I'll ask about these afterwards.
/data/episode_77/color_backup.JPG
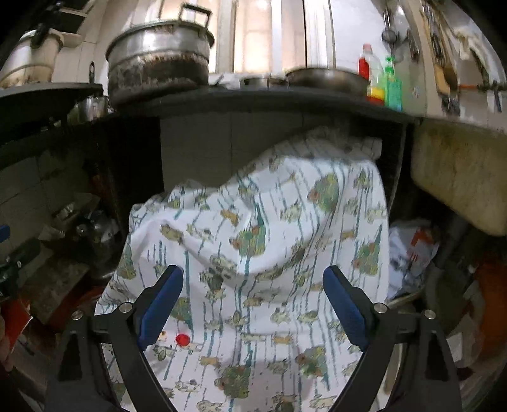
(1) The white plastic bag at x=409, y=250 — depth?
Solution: 40.8cm.
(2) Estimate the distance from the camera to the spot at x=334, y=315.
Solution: 37.3cm.
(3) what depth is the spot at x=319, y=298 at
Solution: 38.5cm.
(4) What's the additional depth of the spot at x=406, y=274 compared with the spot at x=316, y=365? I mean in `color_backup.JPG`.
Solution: 13.0cm.
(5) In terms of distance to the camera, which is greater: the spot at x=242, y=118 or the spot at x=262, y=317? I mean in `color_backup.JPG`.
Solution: The spot at x=242, y=118.
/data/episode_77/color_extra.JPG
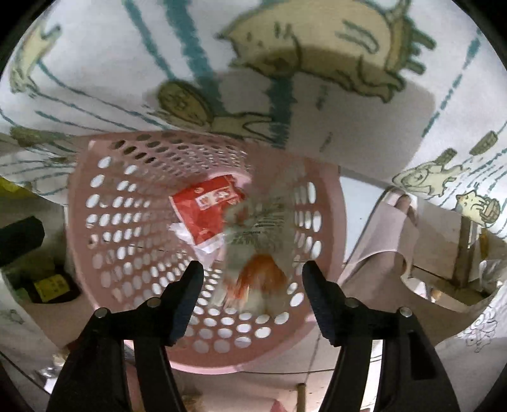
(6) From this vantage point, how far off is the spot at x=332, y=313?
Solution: 6.7cm.
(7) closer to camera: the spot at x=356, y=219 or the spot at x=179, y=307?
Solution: The spot at x=179, y=307.
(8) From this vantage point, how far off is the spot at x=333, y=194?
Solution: 11.2cm.
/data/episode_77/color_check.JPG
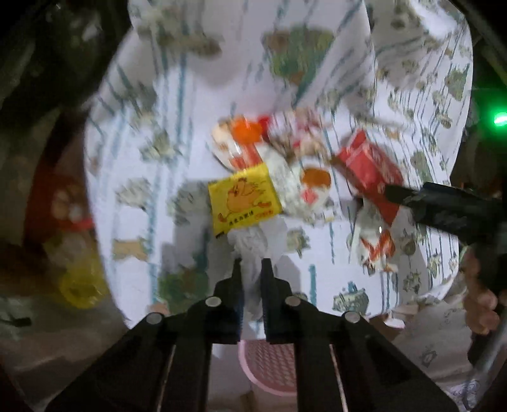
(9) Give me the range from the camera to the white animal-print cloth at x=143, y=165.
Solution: 18.5cm.
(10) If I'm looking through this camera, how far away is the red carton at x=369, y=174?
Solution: 18.4cm.
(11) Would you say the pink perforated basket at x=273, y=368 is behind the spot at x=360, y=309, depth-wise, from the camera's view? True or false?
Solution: True.
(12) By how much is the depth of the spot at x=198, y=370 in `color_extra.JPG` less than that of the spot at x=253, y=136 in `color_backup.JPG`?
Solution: 52.8cm.
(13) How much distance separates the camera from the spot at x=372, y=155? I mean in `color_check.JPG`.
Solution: 18.3cm.
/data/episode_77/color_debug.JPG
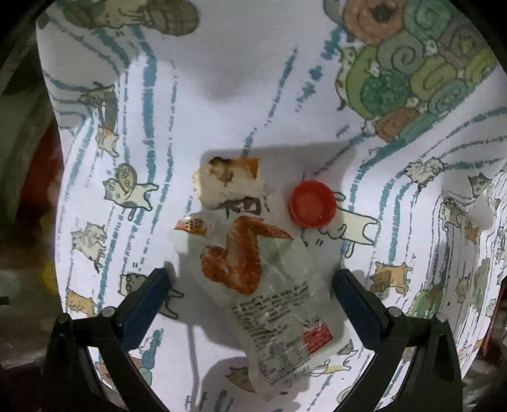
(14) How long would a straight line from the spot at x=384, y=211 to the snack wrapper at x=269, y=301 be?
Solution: 10.2cm.
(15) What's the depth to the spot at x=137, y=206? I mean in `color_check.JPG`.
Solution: 17.5cm.
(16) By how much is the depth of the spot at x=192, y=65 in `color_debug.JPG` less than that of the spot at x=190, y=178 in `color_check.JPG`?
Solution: 12.8cm.
